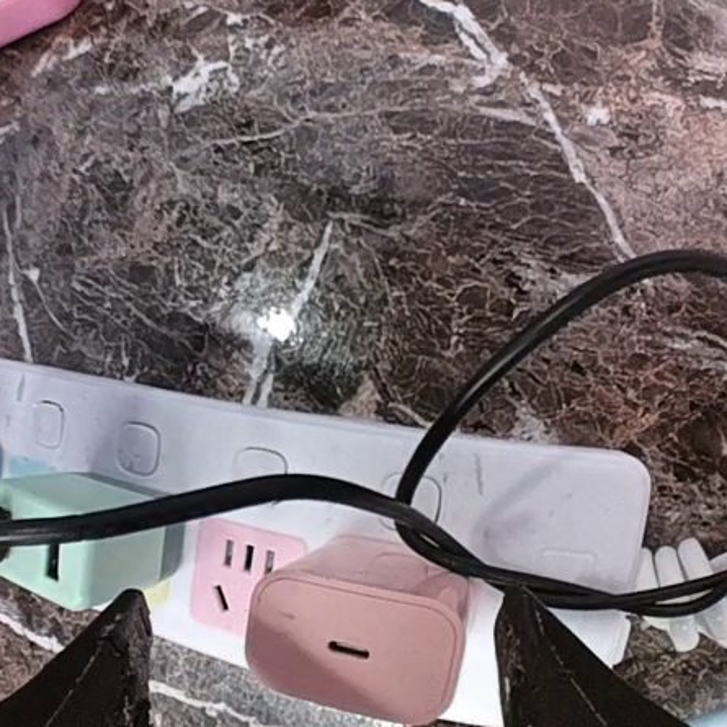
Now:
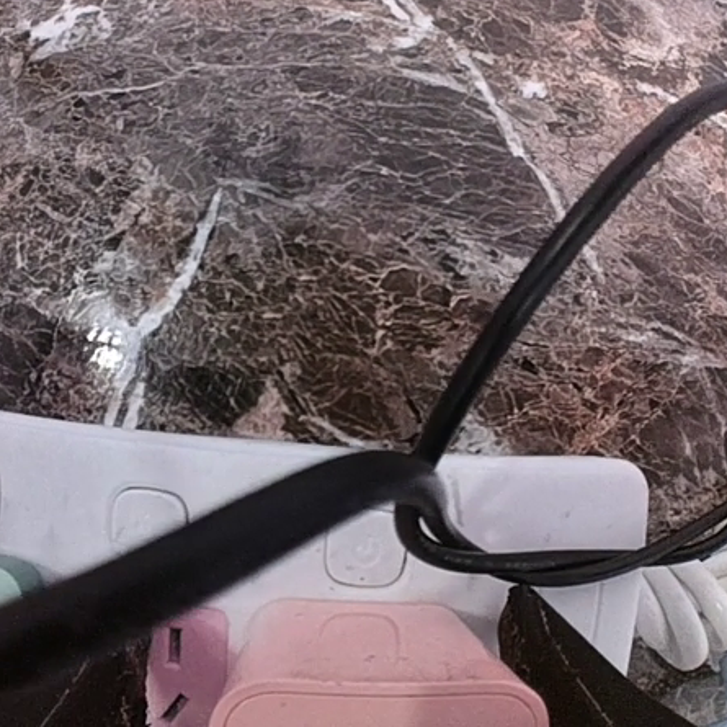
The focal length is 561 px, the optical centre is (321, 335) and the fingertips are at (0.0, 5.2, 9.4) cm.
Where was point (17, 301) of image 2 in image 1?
[177, 310]
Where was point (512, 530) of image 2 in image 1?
[520, 503]
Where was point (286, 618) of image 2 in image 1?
[340, 544]
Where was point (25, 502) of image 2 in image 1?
[176, 455]
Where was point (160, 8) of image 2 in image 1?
[277, 63]
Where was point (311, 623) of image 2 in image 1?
[353, 548]
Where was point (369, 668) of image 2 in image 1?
[357, 576]
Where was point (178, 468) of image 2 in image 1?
[282, 435]
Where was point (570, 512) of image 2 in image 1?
[573, 494]
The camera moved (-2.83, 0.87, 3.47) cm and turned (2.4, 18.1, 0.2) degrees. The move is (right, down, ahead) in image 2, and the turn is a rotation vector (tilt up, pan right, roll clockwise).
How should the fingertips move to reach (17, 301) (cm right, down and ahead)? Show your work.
In image 1: (177, 310)
Lens distortion: too large to triangulate
Depth ~ 14.1 cm
Right of the camera ~ -8.5 cm
Down from the camera ~ -1.0 cm
From the fingertips = (right, down, depth) - fingertips = (-8.5, -1.0, 14.1) - (0.0, 5.2, 9.4) = (-8.5, -6.2, 4.7) cm
Between the fingers? no
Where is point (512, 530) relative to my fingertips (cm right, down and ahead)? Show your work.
In image 1: (520, 503)
Lens distortion: large, but it mostly cancels out here
Without the rotation = (520, 503) rotated by (-2.4, -18.1, -0.2) degrees = (337, 518)
Disparity in x = 337 - 512 = -175 px
Pixels from centre = 337 - 321 = 16 px
Depth = (focal length * move right - pixels from centre * move ahead) / disparity = (561 * (-2.83) - 16 * 3.47) / (-175) = (-1587.63 - 55.52) / (-175) = -1643.15 / (-175) = 9.4 cm
Right of the camera ~ 3.5 cm
Down from the camera ~ 3.6 cm
From the fingertips = (right, down, depth) - fingertips = (3.5, 3.6, 9.4) - (0.0, 5.2, 9.4) = (3.5, -1.6, 0.0) cm
Between the fingers? maybe
